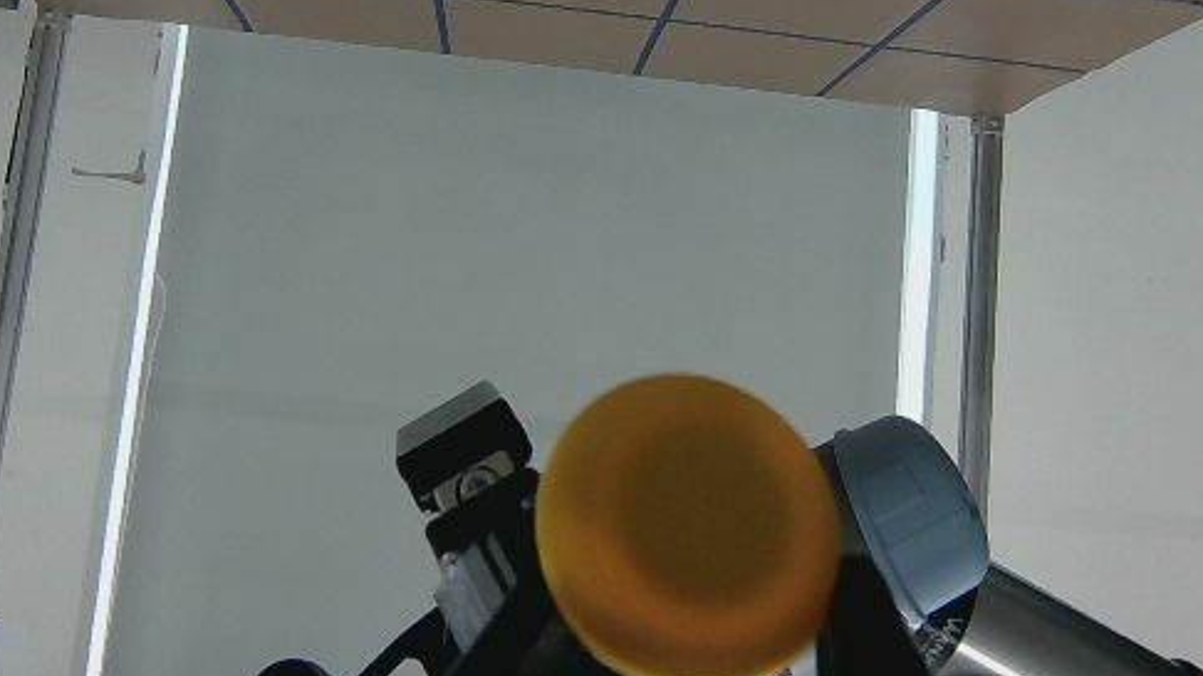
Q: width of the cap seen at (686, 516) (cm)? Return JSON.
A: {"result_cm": 3.9}
